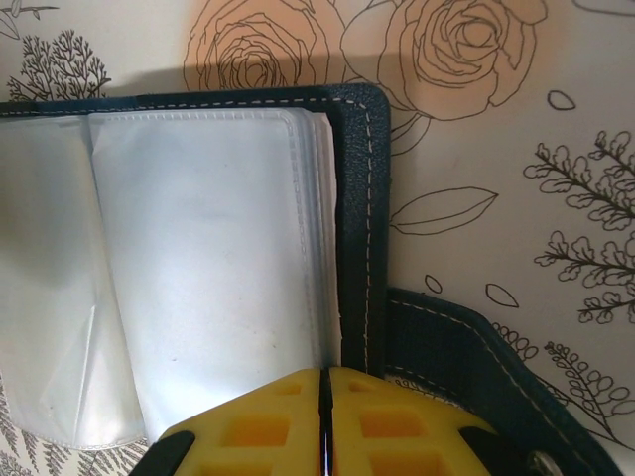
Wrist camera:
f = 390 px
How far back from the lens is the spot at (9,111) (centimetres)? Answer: 11.2
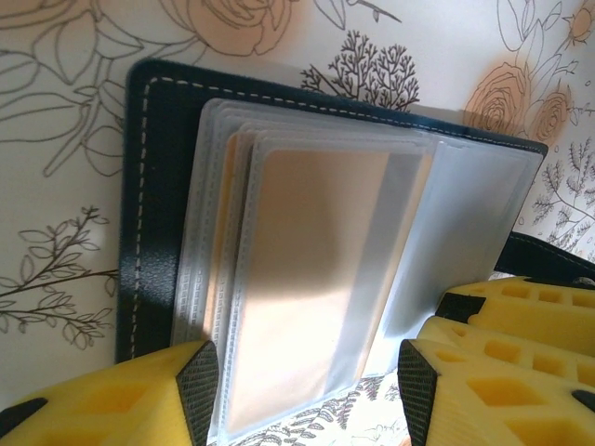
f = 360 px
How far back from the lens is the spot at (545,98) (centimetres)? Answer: 14.7
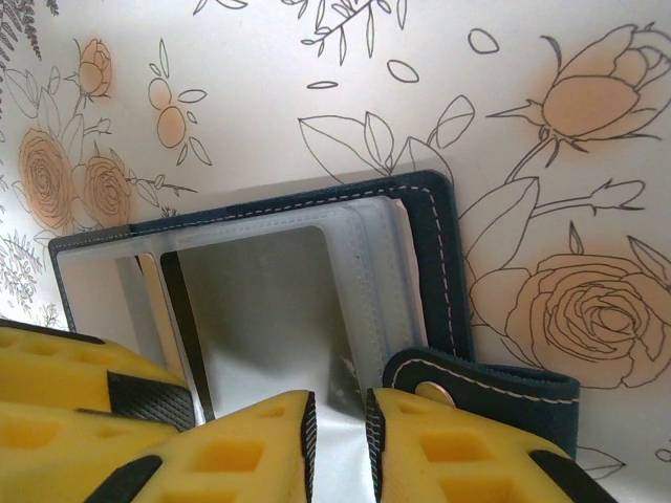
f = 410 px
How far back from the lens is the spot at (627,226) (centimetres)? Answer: 6.8
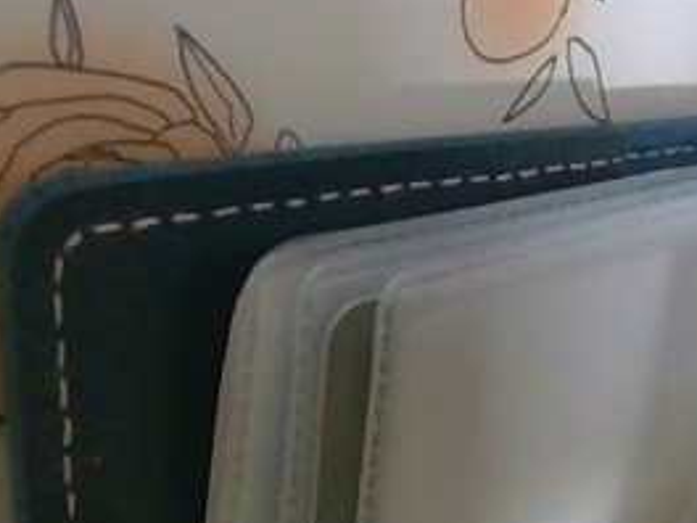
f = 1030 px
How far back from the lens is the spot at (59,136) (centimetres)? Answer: 7.0
